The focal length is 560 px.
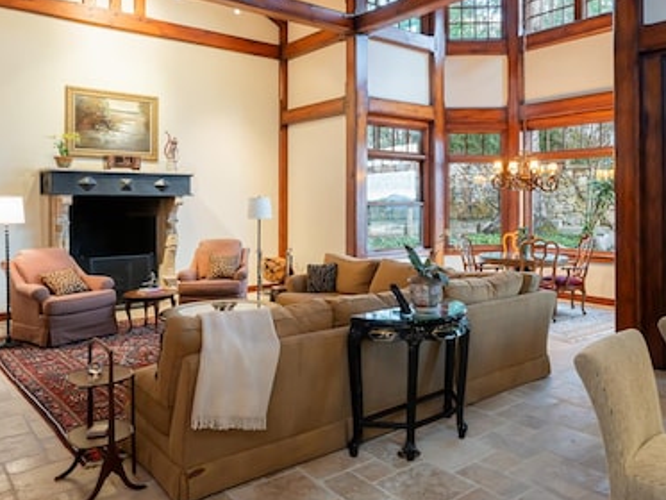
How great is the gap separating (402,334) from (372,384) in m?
0.44

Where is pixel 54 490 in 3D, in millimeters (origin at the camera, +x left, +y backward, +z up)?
(1359, -3139, -1181)

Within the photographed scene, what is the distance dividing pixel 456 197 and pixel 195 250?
4037 millimetres

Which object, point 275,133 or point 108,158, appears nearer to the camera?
point 108,158

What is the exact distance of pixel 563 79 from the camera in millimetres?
7696

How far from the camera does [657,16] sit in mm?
4077

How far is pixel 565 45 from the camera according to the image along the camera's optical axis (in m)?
7.66

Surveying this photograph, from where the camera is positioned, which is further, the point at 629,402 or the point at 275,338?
the point at 275,338

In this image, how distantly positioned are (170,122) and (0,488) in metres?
5.96

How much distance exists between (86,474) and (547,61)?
7608mm

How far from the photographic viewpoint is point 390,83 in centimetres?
805

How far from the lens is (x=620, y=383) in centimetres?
175

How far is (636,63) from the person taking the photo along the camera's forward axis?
4.23 m

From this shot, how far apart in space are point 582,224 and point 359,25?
14.1ft

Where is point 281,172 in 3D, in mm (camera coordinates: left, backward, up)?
(811, -9302, 1287)

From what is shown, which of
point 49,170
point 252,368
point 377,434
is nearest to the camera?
point 252,368

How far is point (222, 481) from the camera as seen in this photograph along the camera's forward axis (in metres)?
2.98

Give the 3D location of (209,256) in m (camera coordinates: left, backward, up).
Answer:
(1.53, -7.49, -0.06)

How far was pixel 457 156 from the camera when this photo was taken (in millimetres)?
8790

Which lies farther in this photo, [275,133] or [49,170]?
[275,133]

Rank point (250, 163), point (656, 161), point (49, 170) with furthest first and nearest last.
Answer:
point (250, 163), point (49, 170), point (656, 161)

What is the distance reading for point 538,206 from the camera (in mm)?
8566

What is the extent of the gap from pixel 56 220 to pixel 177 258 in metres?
1.63
